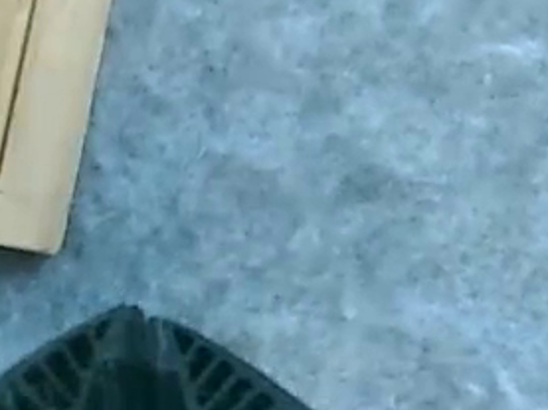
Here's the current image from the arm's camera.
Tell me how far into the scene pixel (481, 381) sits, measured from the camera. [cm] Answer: approx. 13.6 centimetres
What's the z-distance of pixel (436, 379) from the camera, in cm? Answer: approx. 13.5 centimetres
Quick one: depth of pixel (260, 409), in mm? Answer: approx. 107 millimetres
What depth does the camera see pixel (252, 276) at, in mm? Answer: approx. 136 millimetres
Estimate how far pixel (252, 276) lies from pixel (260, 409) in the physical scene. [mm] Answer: approx. 32 millimetres
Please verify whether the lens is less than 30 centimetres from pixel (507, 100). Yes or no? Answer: yes
